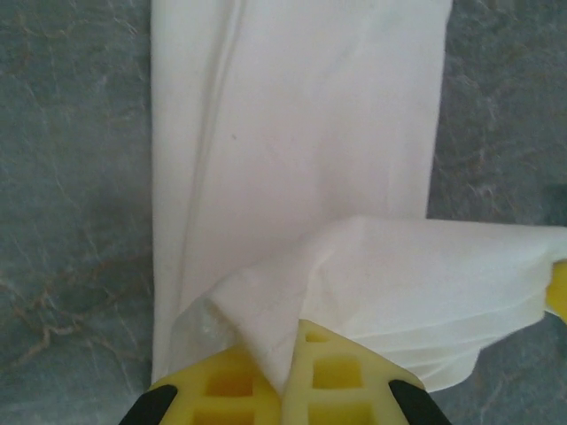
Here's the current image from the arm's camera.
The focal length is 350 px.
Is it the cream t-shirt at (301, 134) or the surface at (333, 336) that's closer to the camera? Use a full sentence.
Depth-wise, of the cream t-shirt at (301, 134) and the surface at (333, 336), the nearer is the surface at (333, 336).
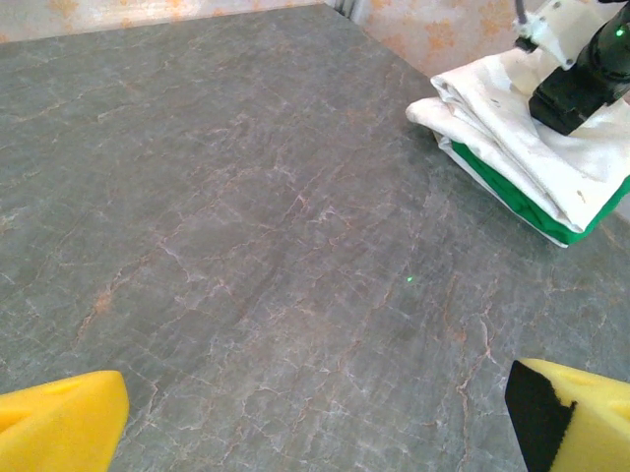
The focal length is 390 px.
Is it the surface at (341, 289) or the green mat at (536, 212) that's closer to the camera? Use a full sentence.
Depth-wise, of the surface at (341, 289) and the green mat at (536, 212), the nearer is the surface at (341, 289).
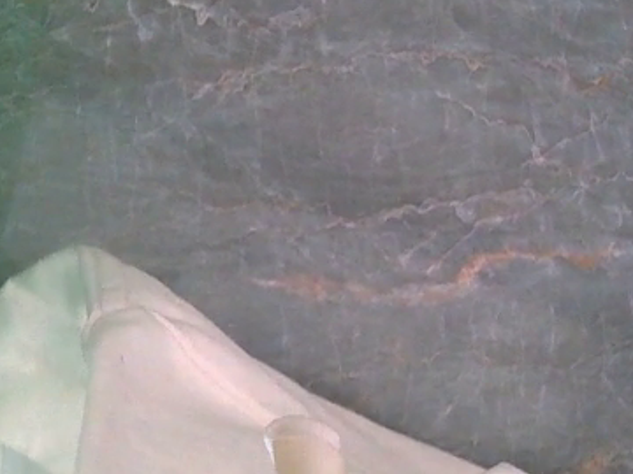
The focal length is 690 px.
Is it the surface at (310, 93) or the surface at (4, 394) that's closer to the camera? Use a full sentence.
Depth-wise, of the surface at (310, 93) and the surface at (4, 394), the nearer is the surface at (4, 394).
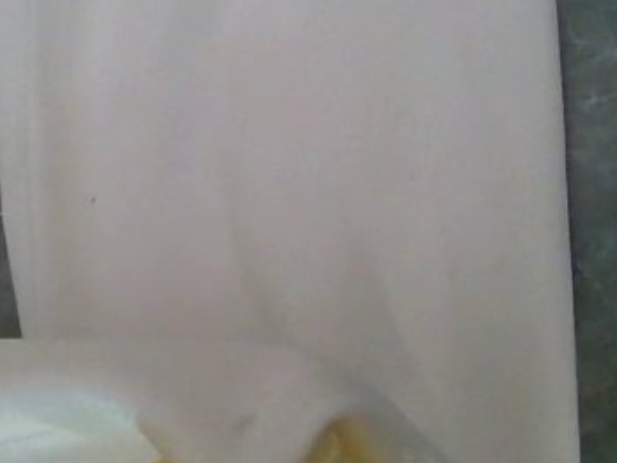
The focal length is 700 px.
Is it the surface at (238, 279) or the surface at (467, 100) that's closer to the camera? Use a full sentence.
Depth-wise, of the surface at (238, 279) and the surface at (467, 100), the nearer is the surface at (467, 100).
